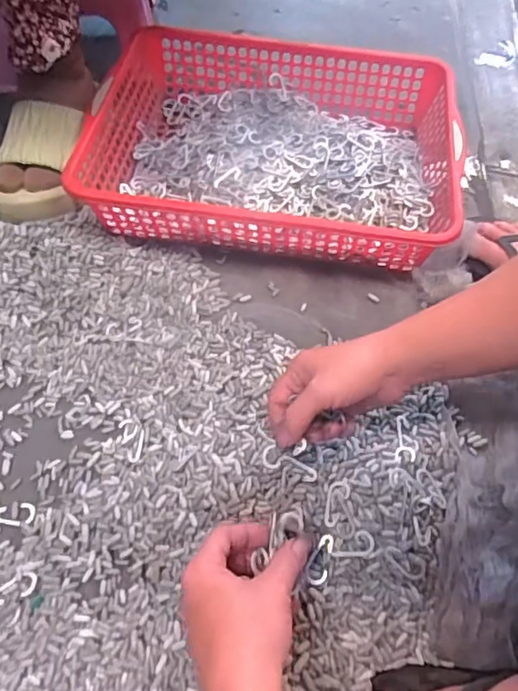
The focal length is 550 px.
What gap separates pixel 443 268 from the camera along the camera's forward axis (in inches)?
23.19

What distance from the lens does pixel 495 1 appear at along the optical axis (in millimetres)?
876

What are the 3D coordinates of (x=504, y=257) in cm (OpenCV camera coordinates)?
(27.3, -9.8, 58.5)

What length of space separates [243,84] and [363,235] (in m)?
0.322

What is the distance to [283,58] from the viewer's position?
66.2cm

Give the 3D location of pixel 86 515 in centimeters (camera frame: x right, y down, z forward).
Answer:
(-14.2, 13.9, 49.3)

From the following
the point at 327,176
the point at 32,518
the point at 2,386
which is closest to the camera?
the point at 32,518

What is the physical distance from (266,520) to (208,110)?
52.6 cm

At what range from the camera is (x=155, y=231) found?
23.66 inches

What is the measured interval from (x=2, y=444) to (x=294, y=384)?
11.04 inches

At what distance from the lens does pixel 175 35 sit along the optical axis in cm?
67.1

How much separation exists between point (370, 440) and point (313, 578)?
128 mm

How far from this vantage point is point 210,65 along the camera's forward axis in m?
0.697

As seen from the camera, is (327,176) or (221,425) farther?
(327,176)

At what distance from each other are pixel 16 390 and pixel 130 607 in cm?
22.6

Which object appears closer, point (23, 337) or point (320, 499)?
point (320, 499)

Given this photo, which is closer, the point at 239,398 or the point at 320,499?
the point at 320,499

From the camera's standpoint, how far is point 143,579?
0.481 meters

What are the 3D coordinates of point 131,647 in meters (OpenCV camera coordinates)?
(-0.093, 0.221, 0.449)

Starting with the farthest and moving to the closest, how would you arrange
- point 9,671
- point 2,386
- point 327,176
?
point 327,176, point 2,386, point 9,671

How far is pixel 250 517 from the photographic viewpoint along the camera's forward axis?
0.475 meters

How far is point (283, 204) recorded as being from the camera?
23.88 inches

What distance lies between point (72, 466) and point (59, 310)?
0.164 meters
